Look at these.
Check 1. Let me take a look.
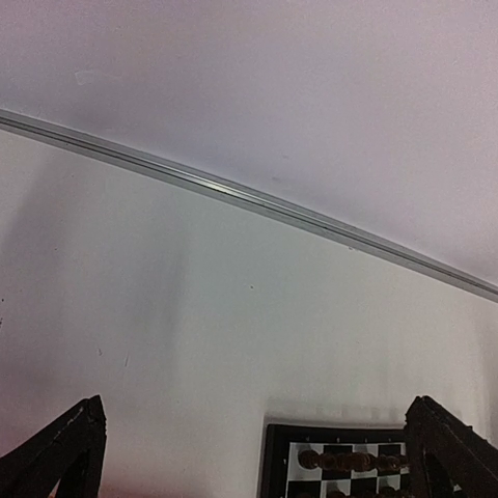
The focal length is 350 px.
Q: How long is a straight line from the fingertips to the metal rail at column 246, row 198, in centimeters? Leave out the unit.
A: 31
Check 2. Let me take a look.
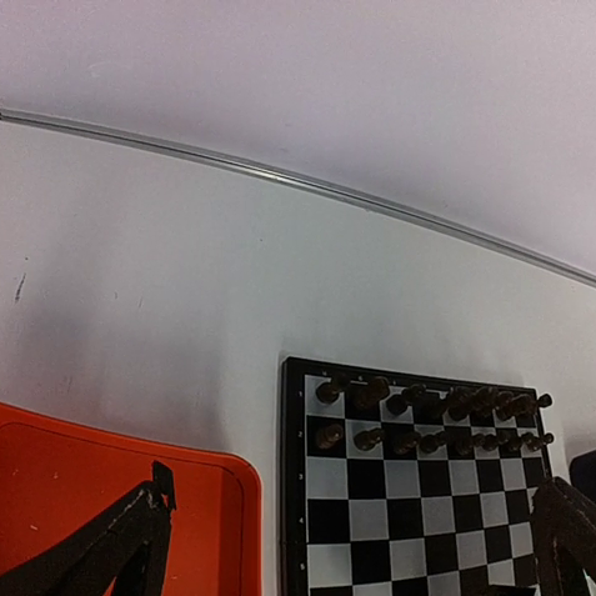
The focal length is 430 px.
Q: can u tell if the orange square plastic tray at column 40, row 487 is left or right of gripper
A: left
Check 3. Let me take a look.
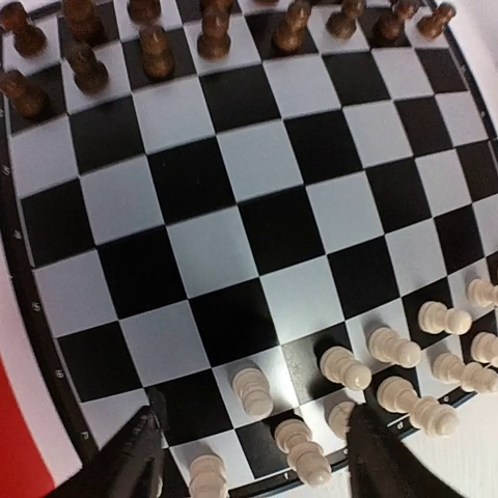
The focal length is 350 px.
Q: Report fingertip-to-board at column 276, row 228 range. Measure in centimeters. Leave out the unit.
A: 8
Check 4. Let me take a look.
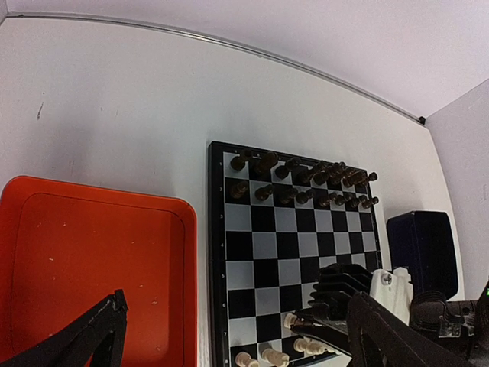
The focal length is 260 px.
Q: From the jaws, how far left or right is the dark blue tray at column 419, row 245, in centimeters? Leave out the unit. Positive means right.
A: +31
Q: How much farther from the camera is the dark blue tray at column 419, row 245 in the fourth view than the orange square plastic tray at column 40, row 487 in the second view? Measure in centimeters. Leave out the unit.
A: 15
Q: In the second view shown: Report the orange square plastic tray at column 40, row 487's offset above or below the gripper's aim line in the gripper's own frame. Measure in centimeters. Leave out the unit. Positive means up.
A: -11
